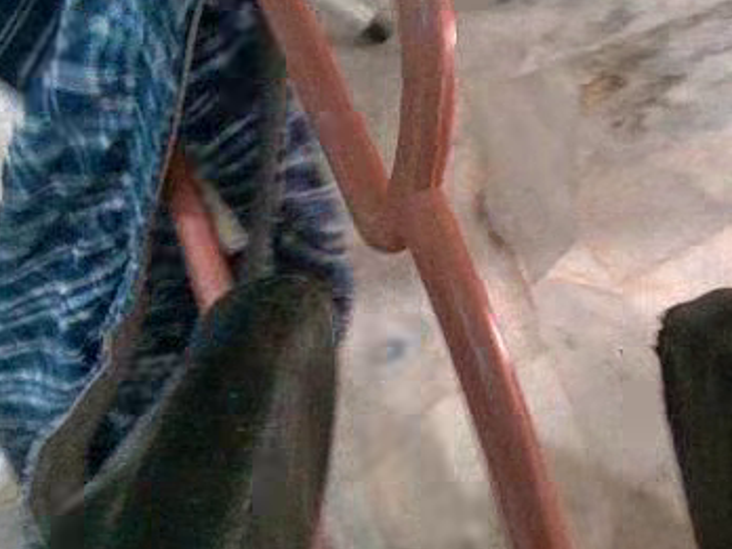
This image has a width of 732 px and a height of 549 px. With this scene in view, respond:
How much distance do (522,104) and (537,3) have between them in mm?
186

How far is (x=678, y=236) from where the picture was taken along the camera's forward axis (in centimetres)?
100.2

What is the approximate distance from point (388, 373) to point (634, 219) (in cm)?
37.3

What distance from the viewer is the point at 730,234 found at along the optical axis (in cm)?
101.7

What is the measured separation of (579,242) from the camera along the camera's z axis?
974 mm

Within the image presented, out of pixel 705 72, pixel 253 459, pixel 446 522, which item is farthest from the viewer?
pixel 705 72

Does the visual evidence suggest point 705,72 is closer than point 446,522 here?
No

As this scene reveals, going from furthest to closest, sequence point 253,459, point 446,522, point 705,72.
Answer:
1. point 705,72
2. point 446,522
3. point 253,459

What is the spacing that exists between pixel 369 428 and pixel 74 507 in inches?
30.51

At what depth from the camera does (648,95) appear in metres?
1.108

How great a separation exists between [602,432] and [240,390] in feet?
2.778

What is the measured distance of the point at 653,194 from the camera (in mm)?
1025

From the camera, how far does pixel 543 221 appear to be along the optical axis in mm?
980

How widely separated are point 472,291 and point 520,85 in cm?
99.0

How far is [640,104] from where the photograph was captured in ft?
3.597

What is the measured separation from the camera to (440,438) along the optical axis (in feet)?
2.746

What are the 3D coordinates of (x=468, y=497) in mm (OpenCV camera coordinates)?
(100, 217, 812)

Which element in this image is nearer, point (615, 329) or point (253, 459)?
point (253, 459)

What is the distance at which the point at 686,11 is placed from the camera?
1.205 m

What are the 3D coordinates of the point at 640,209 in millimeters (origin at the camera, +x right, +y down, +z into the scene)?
(337, -81, 1011)

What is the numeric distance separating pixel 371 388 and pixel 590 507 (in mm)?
251

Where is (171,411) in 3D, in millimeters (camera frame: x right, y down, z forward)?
(-16, 12, 74)
